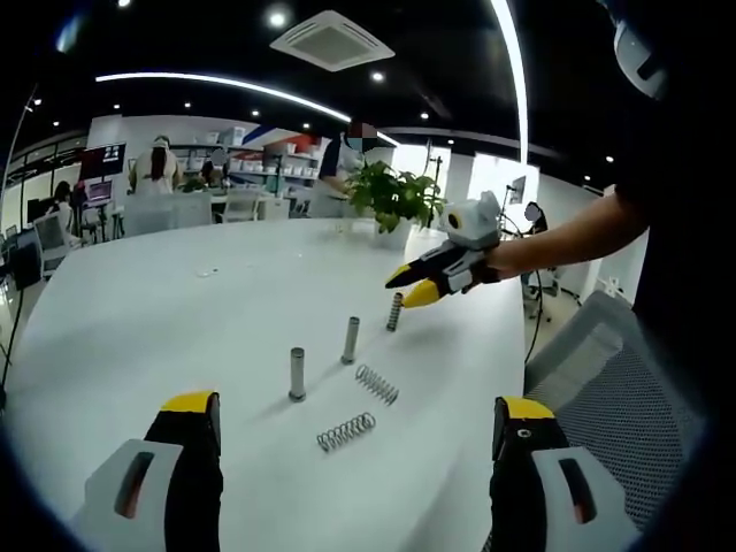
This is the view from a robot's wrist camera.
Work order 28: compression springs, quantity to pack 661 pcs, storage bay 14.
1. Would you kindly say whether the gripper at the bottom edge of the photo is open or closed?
It is open.
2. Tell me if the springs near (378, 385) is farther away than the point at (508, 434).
Yes.
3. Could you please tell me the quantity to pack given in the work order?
661 pcs
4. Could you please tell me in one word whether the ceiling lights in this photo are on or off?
On
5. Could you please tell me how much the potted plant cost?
Sorry, the photo can't show that.
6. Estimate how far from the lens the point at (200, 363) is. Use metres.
0.215 metres.
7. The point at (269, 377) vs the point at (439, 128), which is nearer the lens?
The point at (269, 377).
